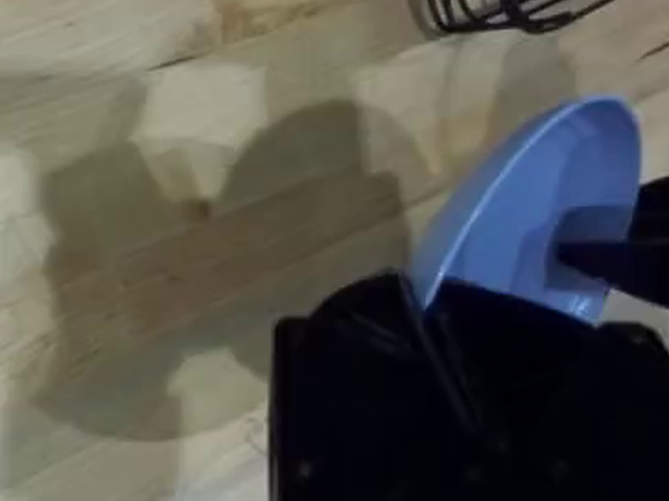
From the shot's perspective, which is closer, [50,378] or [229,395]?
[50,378]

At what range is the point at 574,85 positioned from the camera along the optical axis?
0.530m

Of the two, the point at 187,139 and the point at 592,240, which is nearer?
the point at 592,240

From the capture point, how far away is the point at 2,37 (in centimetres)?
32.6

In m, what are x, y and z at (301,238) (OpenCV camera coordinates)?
(-0.021, -0.008, 0.422)

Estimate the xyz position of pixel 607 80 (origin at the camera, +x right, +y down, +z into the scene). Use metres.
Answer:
(0.209, -0.132, 0.548)

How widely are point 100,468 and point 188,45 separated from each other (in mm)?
246

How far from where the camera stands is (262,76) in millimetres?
400

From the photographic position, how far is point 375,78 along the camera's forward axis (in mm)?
440

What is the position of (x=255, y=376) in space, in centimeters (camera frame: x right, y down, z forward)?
(-5.0, 7.8, 41.2)

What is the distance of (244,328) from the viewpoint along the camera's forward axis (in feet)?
1.332

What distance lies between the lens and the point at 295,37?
1.344 ft

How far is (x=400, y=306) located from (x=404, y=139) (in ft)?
0.971

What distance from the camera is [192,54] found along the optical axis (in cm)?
37.7

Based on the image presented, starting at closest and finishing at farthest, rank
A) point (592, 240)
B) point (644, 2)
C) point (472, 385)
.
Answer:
point (472, 385), point (592, 240), point (644, 2)

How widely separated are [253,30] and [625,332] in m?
0.298

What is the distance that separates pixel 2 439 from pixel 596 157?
311 millimetres

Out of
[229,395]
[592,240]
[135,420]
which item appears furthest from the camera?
[229,395]

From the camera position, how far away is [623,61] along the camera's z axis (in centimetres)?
55.6

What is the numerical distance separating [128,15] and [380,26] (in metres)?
0.165

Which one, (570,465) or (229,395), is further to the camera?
(229,395)

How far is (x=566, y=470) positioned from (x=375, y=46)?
1.173ft

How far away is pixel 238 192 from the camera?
39.8 centimetres
